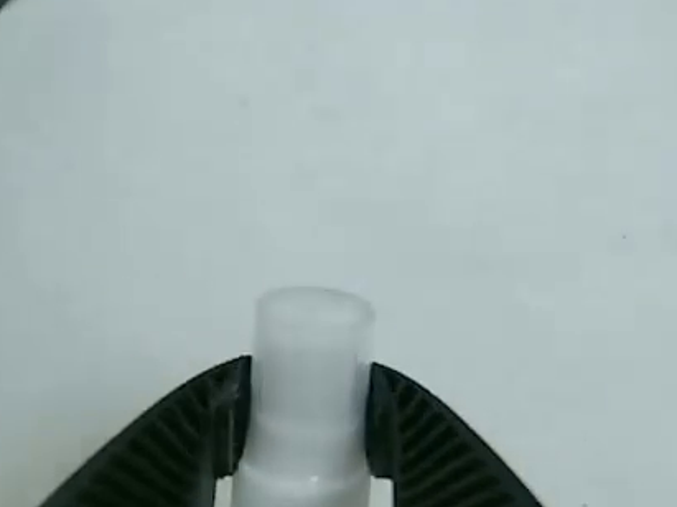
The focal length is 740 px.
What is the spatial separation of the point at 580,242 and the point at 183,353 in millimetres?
174

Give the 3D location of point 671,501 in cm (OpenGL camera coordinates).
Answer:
(12.0, -8.9, -26.3)

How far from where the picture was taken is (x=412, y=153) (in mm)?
335

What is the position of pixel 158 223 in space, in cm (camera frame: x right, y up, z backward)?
(-8.2, 1.4, -34.2)

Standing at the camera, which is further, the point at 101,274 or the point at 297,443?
the point at 101,274

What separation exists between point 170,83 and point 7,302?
12.9 cm

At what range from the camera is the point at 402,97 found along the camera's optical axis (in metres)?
0.346

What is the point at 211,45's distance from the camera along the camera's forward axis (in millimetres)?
366

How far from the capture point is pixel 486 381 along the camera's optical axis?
0.295 meters

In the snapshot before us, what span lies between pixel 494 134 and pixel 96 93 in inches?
7.63

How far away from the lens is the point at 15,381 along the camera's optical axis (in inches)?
13.07

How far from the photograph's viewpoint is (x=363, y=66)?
0.346 meters

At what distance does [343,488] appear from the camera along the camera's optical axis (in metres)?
0.133

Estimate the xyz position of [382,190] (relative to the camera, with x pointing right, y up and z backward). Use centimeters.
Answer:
(1.9, 2.7, -32.2)

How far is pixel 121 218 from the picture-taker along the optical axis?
347 millimetres

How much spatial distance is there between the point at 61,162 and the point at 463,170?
0.192m

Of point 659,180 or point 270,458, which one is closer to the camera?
point 270,458

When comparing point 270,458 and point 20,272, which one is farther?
point 20,272

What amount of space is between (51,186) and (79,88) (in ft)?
0.174

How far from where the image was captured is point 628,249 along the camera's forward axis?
0.305 metres

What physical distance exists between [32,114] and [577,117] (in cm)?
26.1
